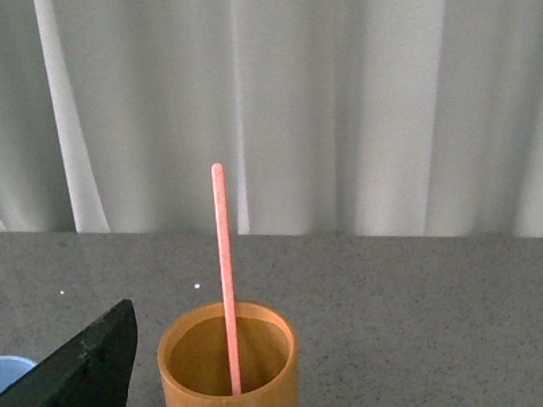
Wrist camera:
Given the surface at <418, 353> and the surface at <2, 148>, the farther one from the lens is the surface at <2, 148>.
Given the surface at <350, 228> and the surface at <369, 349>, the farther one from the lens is the surface at <350, 228>.
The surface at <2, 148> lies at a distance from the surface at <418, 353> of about 49.8 cm.
